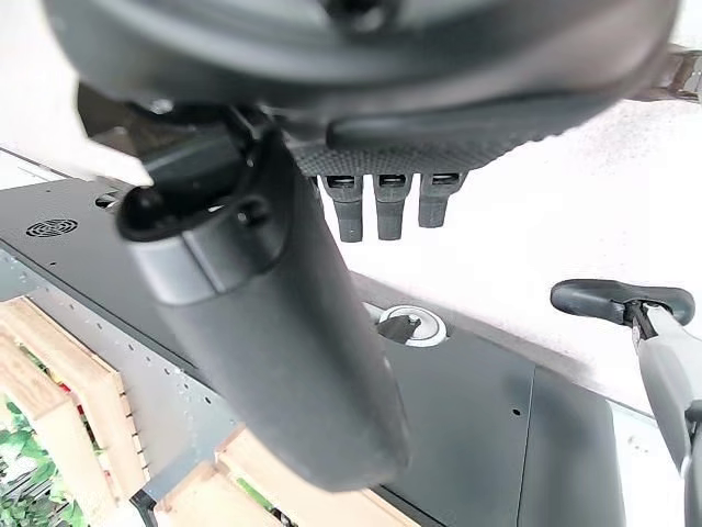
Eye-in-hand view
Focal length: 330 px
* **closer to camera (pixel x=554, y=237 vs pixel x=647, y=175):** pixel x=647, y=175
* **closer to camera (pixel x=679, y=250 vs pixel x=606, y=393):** pixel x=679, y=250
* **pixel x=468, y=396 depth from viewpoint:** 52.7 cm
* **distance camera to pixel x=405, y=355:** 59.5 cm
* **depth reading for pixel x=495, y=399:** 52.7 cm
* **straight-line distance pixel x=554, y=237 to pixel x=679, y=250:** 15.6 cm
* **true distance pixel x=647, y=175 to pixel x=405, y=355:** 43.9 cm
